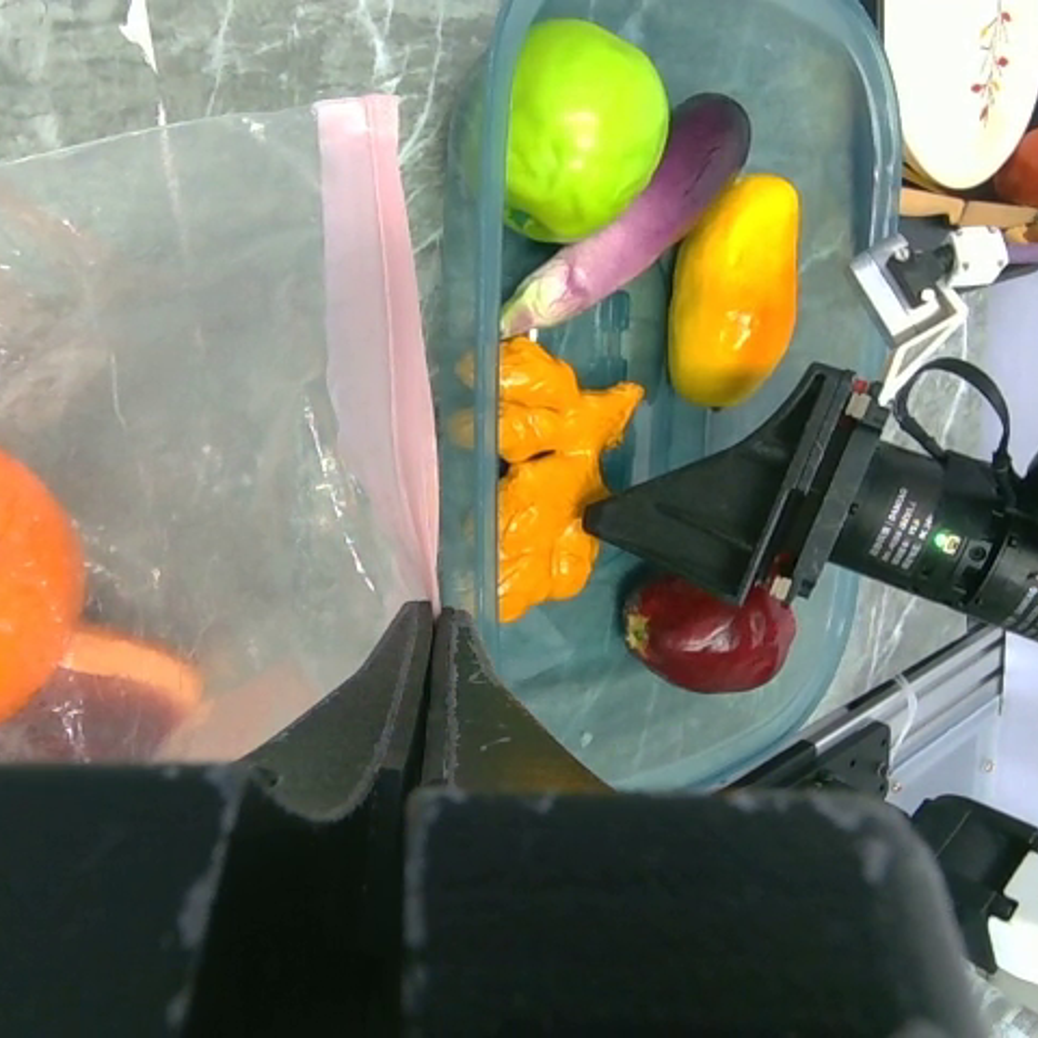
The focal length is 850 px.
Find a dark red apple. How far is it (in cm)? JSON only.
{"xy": [706, 643], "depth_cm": 42.3}
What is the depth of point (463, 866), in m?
0.031
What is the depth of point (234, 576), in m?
0.340
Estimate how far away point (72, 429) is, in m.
0.296
